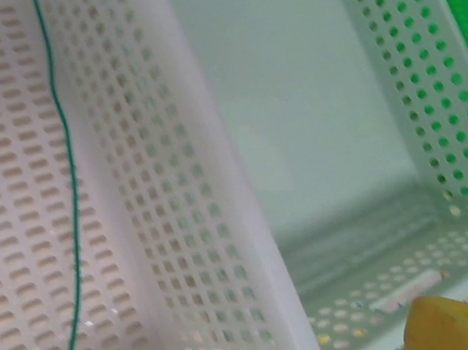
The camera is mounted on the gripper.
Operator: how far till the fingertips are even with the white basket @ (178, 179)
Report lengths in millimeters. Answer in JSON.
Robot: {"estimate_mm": 118}
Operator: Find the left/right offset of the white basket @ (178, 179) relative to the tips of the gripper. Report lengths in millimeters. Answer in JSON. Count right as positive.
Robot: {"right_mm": -9}
